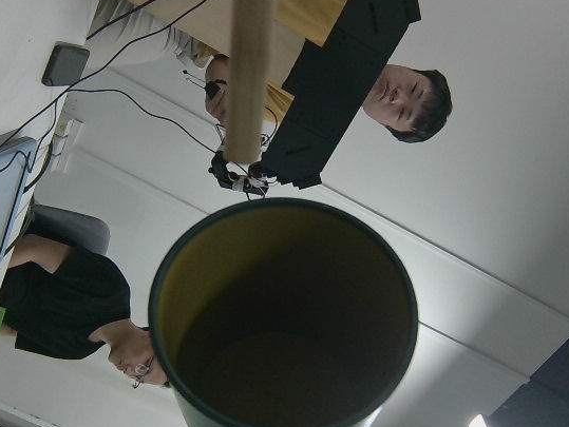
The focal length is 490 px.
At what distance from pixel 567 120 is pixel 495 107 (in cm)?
34.8

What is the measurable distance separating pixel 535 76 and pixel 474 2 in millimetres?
444

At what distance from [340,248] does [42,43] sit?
853 mm

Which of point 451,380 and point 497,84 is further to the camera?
point 451,380

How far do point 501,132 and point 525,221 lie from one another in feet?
1.634

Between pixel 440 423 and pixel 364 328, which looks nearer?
pixel 364 328

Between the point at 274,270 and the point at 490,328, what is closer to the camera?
the point at 274,270

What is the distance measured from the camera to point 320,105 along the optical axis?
3.164ft

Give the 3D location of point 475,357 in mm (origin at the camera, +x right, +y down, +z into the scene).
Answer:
(1105, 837, 2839)

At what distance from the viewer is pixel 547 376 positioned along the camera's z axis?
112.91 inches

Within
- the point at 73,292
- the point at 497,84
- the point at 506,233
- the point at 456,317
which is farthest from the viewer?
the point at 456,317

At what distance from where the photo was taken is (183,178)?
2487mm

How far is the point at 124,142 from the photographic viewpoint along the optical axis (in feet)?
7.947

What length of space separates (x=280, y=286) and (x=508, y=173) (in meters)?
2.516

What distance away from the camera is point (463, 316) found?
2740mm

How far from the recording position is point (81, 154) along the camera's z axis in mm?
2444

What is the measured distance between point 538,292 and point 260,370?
287.0 centimetres

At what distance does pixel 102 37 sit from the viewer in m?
1.147

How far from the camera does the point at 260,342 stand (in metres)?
0.198

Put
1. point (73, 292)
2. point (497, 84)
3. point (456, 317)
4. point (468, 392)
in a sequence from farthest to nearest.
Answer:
point (468, 392) → point (456, 317) → point (497, 84) → point (73, 292)

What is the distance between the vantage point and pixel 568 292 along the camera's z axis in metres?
2.673

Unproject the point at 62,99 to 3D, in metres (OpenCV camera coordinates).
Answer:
(-0.472, -0.243, 1.044)

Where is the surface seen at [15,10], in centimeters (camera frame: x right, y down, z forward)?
(-38.5, -29.1, 70.0)
